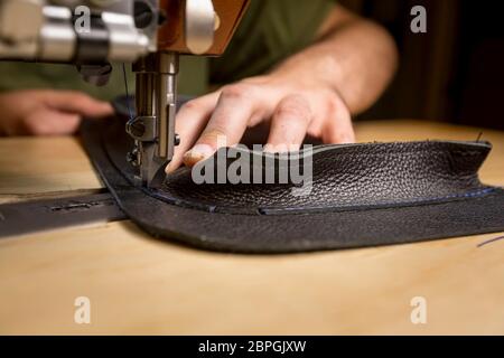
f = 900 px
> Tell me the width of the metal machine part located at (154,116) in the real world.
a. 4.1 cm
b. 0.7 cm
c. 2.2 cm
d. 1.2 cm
c
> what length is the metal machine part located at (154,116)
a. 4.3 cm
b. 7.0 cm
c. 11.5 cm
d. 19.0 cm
b
